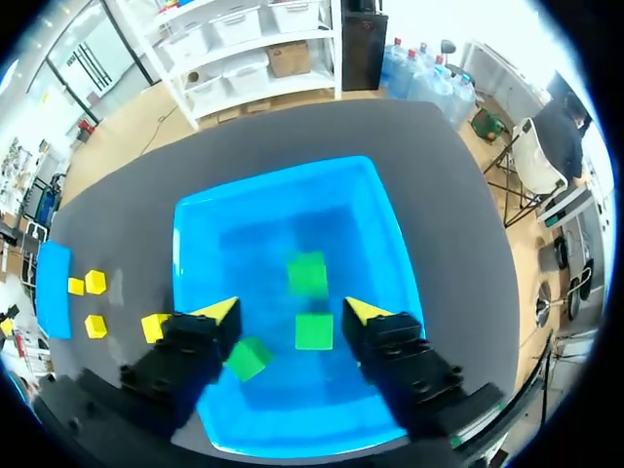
Depth of the spot at (x=306, y=282) from the viewer?
6.9 inches.
Depth of the spot at (x=448, y=109) from the viewer?
35.0 inches.
Depth of the spot at (x=304, y=200) from the viewer?
7.4 inches.
Depth of the spot at (x=266, y=180) from the viewer?
6.1 inches.
Depth of the spot at (x=320, y=83) from the viewer?
45.6 inches.
Depth of the spot at (x=179, y=151) from the viewer?
11.3 inches.
How far off is the spot at (x=287, y=160) from whoever took this picture?
9.8 inches.
